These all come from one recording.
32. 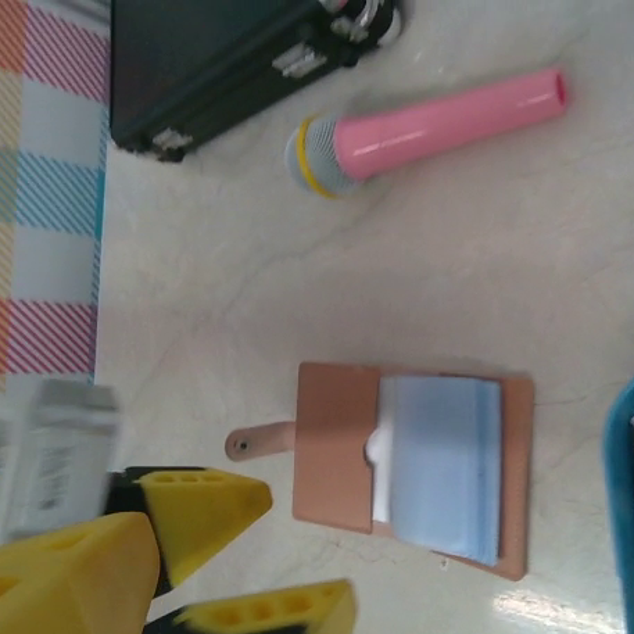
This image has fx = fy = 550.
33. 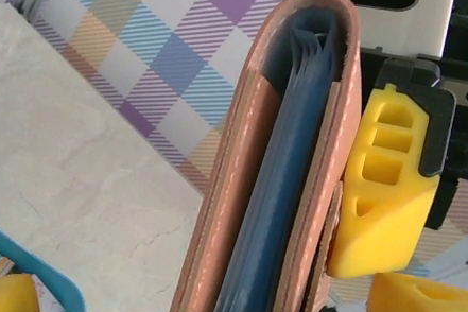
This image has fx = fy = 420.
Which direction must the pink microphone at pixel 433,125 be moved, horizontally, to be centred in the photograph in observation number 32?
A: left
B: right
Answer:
A: left
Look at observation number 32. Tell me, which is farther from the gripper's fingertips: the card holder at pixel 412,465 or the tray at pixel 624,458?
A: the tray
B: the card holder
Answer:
B: the card holder
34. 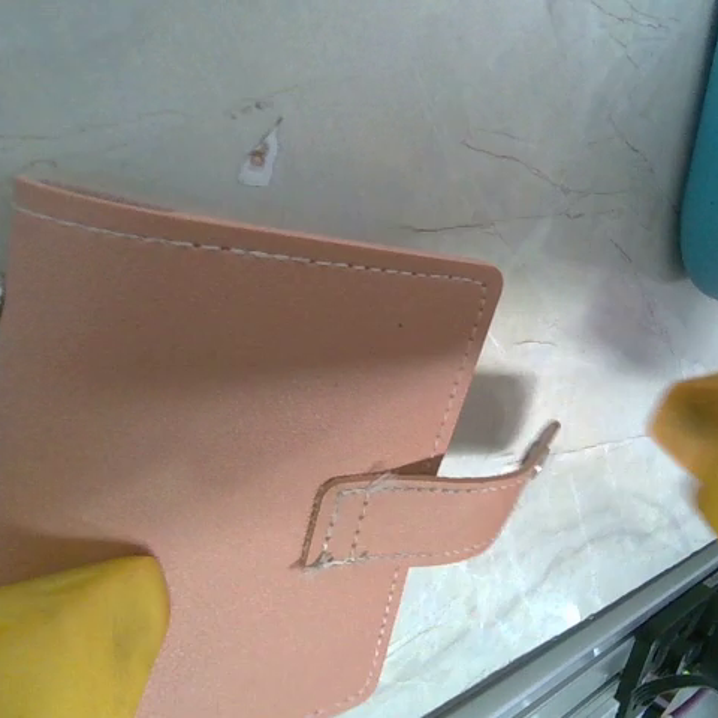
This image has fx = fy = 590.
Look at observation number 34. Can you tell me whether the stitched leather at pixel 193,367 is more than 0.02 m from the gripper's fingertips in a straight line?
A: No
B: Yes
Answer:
B: Yes
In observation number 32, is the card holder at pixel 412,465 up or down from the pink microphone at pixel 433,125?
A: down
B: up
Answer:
A: down
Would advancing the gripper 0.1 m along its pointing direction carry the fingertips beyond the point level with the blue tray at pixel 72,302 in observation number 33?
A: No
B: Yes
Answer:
A: No
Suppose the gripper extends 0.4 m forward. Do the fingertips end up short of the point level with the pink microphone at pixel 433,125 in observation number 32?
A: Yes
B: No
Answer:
B: No
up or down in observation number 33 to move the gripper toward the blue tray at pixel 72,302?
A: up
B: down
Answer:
B: down
